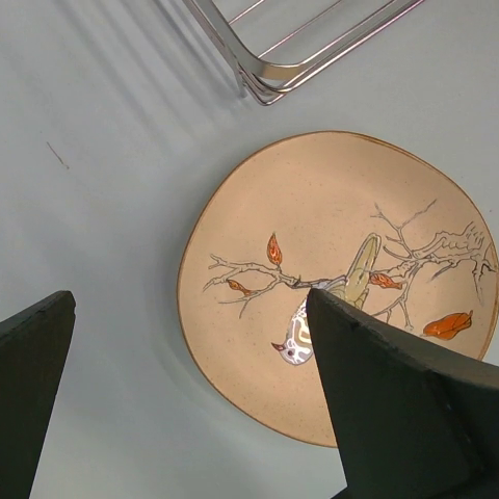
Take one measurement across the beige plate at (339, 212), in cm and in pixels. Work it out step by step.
Physical size ≈ 20.2 cm
Edges: (195, 359), (467, 196)
Apparent size = √((467 - 195)² + (359 - 196)²) = 317 px
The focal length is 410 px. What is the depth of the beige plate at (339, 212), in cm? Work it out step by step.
Depth = focal length × physical size / apparent size = 410 × 20.2 / 317 = 26.1 cm
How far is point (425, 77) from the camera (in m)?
0.281
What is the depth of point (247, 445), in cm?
28.7
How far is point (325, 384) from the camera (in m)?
0.127
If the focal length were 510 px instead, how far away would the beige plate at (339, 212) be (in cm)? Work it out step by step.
Depth = focal length × physical size / apparent size = 510 × 20.2 / 317 = 32.5 cm
